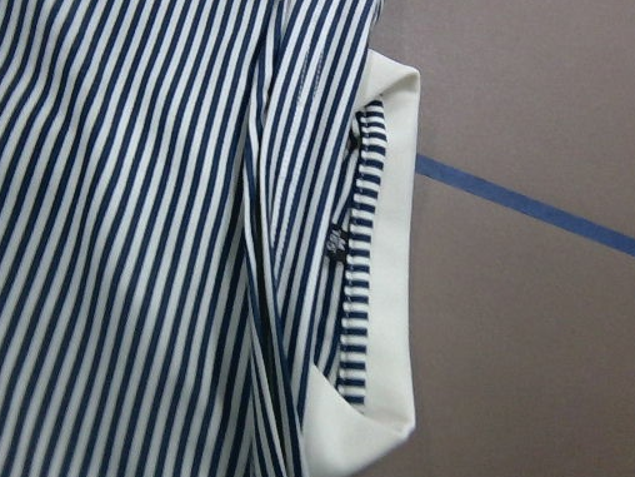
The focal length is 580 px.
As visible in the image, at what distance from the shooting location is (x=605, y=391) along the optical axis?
0.278m

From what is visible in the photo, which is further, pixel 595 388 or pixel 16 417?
pixel 595 388

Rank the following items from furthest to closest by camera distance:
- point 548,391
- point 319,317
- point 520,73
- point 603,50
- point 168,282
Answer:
point 603,50 > point 520,73 > point 548,391 > point 319,317 > point 168,282

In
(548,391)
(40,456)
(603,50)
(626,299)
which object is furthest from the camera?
(603,50)

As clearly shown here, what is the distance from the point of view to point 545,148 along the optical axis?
31.0cm

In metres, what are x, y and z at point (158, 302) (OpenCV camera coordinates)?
(-0.058, 0.023, 0.210)

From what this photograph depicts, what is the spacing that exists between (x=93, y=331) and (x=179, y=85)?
106 mm

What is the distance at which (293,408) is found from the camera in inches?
7.75

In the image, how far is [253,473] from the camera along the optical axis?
203 millimetres

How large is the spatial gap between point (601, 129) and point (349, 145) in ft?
0.521

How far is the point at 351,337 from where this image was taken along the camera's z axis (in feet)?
0.773

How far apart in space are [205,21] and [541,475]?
0.246 meters

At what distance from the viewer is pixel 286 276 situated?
0.230 m

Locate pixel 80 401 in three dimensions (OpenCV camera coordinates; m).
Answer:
(-0.082, 0.056, 0.197)

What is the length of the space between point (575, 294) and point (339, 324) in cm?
12.8

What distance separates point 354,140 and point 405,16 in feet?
0.291

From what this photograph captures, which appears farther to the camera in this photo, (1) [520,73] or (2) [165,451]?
(1) [520,73]

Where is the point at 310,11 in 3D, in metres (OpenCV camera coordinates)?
(-0.003, -0.102, 0.260)

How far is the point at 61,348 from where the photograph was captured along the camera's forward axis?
20.0 centimetres

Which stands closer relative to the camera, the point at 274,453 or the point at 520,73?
the point at 274,453

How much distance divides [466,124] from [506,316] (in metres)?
0.098

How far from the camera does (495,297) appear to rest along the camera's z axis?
0.893ft

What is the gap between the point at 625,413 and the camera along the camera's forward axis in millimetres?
277
